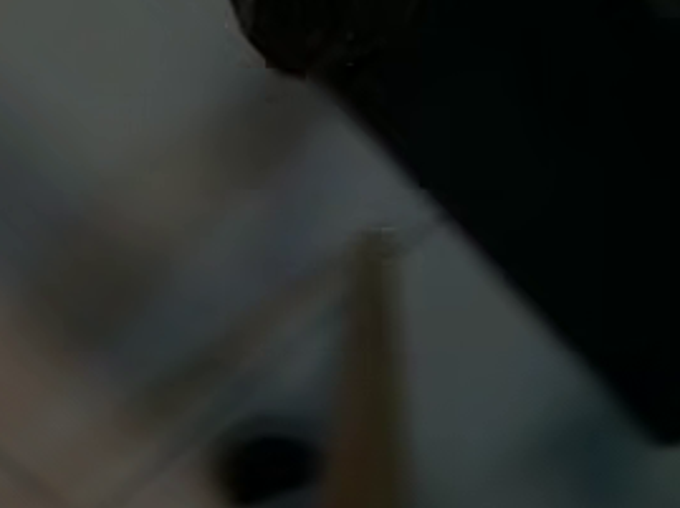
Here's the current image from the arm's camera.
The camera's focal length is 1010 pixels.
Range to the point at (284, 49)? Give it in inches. 3.5 in.
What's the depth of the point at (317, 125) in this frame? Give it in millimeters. 766 mm.
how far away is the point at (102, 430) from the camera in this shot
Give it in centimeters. 83.8 cm.
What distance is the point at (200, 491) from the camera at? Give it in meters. 0.884 m.
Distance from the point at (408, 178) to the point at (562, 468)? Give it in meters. 0.342 m.
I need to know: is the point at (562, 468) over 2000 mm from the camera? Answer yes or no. No.
